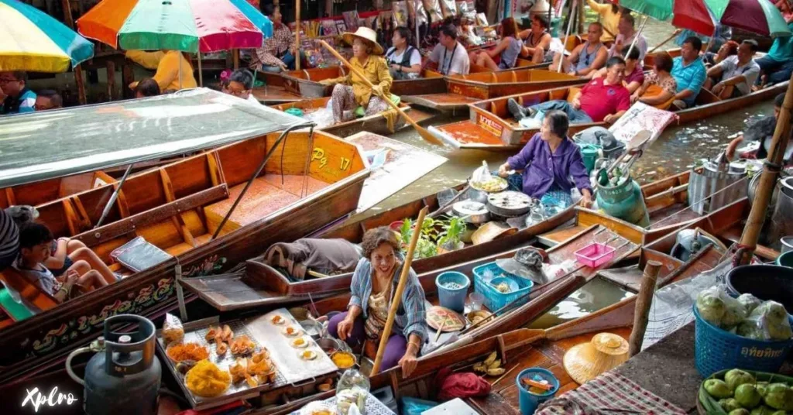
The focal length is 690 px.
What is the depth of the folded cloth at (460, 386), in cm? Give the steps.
Edge pixels: (437, 389), (491, 384)
Actual size ~ 33.2 cm
Apparent size = sqrt((491 - 437)**2 + (389 - 384)**2) = 54 px
Distance from the camera = focal length * actual size / apparent size = 690 * 33.2 / 54 = 424.2 cm
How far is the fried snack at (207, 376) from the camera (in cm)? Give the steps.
Edge pixels: (184, 378), (231, 378)
Actual size ~ 26.1 cm
Apparent size = 231 - 184 = 47 px
Distance from the camera = focal length * actual size / apparent size = 690 * 26.1 / 47 = 383.2 cm
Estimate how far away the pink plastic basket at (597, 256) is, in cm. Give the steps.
Edge pixels: (580, 264), (612, 247)
Actual size ~ 30.8 cm
Apparent size = sqrt((612 - 580)**2 + (264 - 247)**2) = 36 px
Distance from the camera = focal length * actual size / apparent size = 690 * 30.8 / 36 = 590.3 cm
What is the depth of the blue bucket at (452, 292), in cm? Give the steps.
Edge pixels: (456, 270), (456, 312)
Actual size ~ 30.7 cm
Apparent size = 312 - 270 = 42 px
Distance from the camera = focal length * actual size / apparent size = 690 * 30.7 / 42 = 504.4 cm
